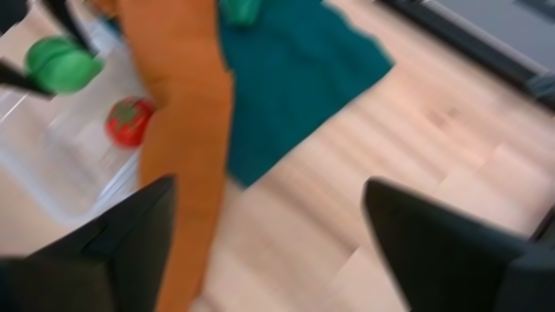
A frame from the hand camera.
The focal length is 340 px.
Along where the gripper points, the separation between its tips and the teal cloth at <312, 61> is 30.5 cm.
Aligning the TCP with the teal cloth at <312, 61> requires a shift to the right.
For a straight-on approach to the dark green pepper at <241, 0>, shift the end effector 0.4 cm to the left and 6.6 cm up.
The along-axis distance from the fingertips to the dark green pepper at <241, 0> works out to 32.2 cm.
